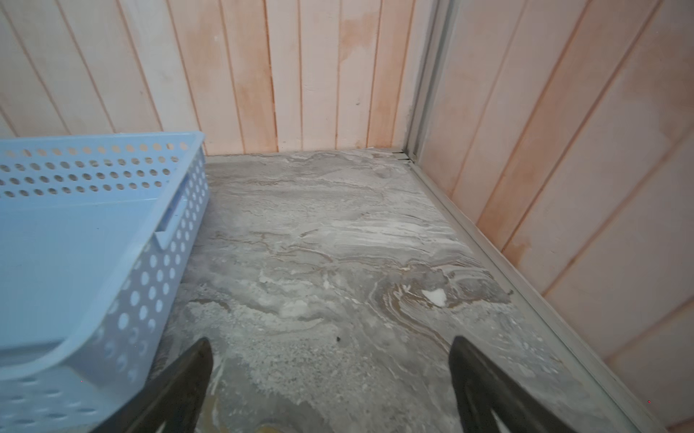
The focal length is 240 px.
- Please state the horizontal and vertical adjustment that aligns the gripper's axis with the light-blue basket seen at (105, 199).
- Left by 303 millimetres, down by 39 millimetres.
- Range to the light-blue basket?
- 320 millimetres.
